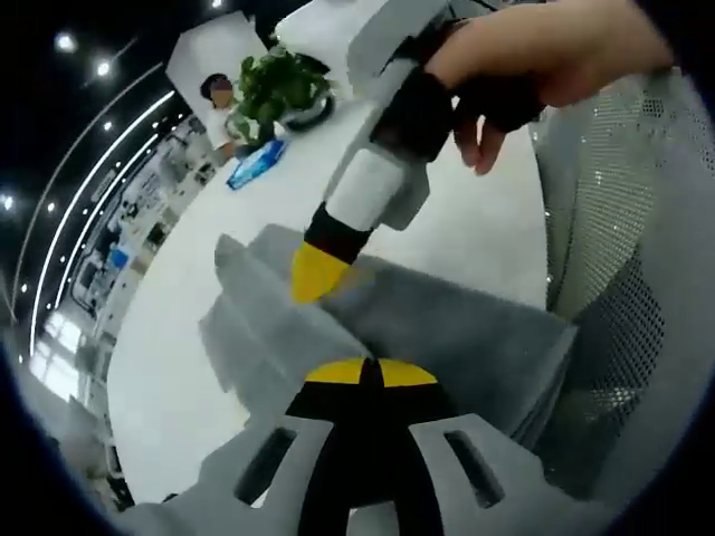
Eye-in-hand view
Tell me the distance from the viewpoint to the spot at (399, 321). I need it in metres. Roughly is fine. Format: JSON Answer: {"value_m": 0.16}
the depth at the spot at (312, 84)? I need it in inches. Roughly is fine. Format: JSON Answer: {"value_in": 19}
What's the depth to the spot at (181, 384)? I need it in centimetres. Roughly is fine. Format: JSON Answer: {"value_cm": 22}
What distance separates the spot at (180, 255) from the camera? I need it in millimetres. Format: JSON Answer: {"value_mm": 501}
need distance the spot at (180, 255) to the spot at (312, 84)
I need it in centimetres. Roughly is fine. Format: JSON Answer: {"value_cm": 57}
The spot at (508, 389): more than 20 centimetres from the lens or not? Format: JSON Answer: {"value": false}
